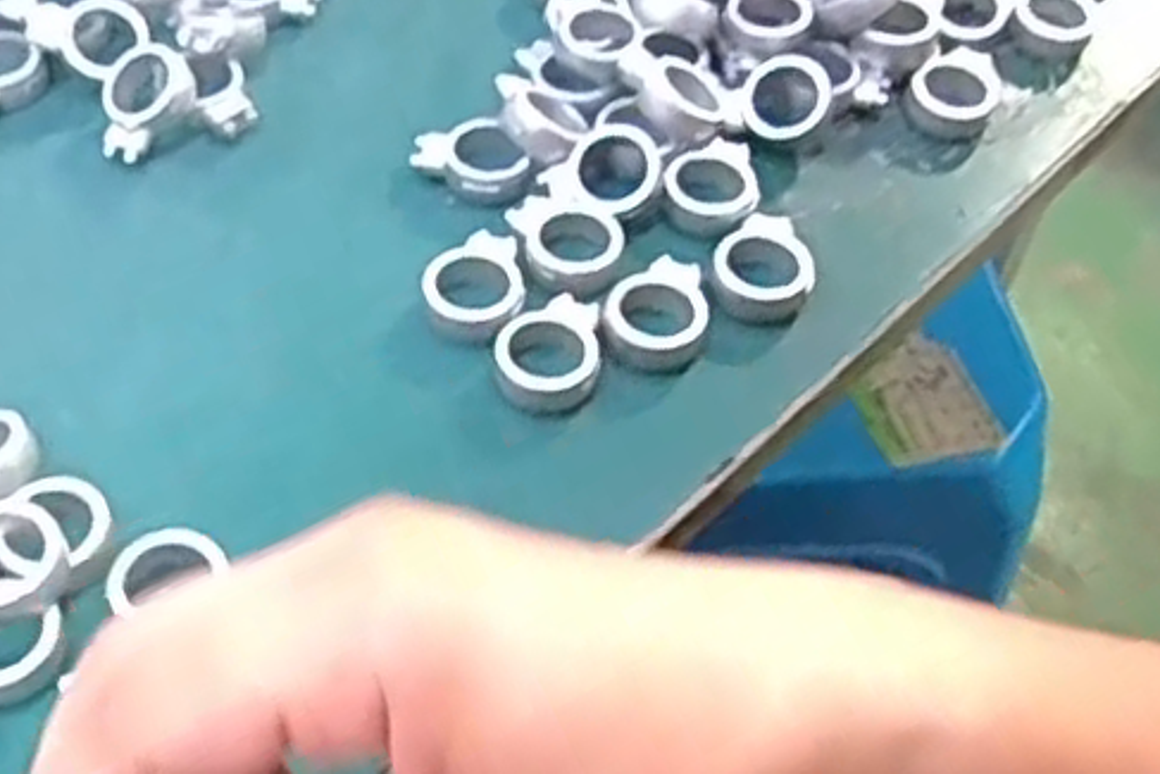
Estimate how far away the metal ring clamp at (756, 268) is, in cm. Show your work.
Edge pixels: (760, 212), (760, 324)
True size: about 3.0 cm
Size in pixels = 324 - 212 = 112 px
Focal length: about 1380 px
Distance from the camera = focal length * true size / size in pixels = 1380 * 3.0 / 112 = 37.0 cm
